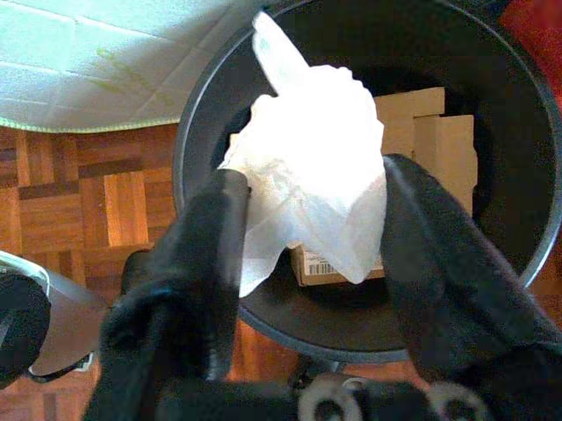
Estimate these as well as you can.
| the crumpled white tissue @ (x=317, y=132) → the cardboard @ (x=429, y=132) length | 11.8 inches |
| the point at (x=535, y=163) → the point at (x=15, y=154) length | 31.1 inches |
| the point at (x=321, y=186) → the point at (x=88, y=165) length | 25.8 inches |
| the point at (x=450, y=352) → the point at (x=335, y=159) length | 1.9 inches |
| depth reading for the crumpled white tissue @ (x=317, y=132) | 3.5 inches |
| front-most of the point at (x=321, y=186), the cardboard @ (x=429, y=132) | the point at (x=321, y=186) |
| the point at (x=88, y=165) distance from viewpoint | 24.8 inches |
